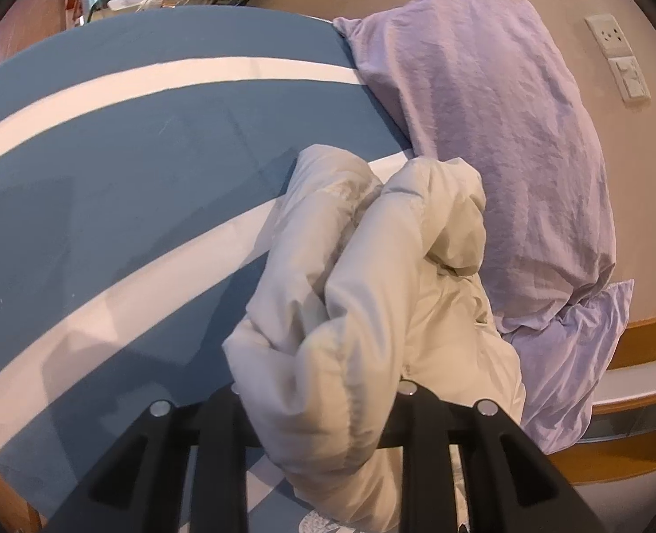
[request] Find the difference in distance from the camera, the pillow at 493,158 versus pixel 500,413. Tell me briefly.
[reply] Around 223 mm, I think.
[request] what depth is pixel 293,152 at
Tell me briefly.
[reply] 198 mm or so.
[request] Quick one: depth of pixel 555,269? Tell me briefly.
[reply] About 329 mm from the camera.
